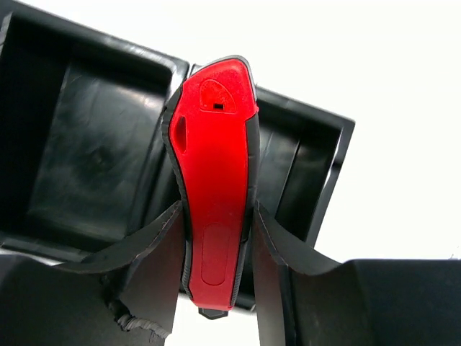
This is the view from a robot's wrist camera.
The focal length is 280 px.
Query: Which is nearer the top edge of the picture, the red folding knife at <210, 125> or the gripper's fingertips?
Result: The red folding knife at <210, 125> is closer to the top edge than the gripper's fingertips.
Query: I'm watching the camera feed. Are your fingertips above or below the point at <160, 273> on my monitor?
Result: In the picture, the fingertips are above the point at <160, 273>.
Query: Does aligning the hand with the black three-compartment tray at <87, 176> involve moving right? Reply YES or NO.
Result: NO
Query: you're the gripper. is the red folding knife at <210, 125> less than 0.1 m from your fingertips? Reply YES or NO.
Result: YES
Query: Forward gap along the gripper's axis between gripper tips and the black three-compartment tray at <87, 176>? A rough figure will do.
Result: Looks like 8 cm.
